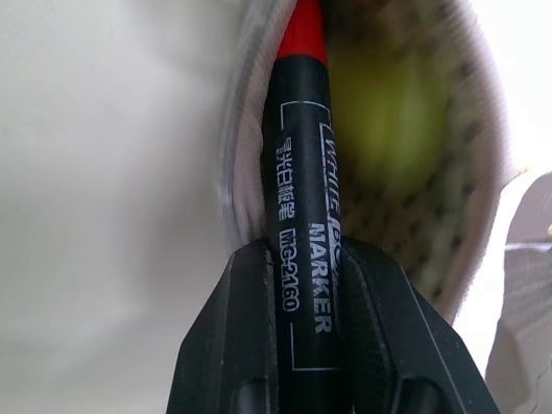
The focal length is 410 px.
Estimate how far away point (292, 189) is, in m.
0.089
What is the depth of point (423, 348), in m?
0.060
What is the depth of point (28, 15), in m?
0.121
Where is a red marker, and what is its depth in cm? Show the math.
Position in the image: (302, 224)
Edge pixels: (267, 234), (340, 229)
Size in the image = sqrt((340 - 267)^2 + (234 - 229)^2) = 73 px
Real size: about 1.6 cm
Depth = focal length * real size / size in the image = 410 * 1.6 / 73 = 9.0 cm
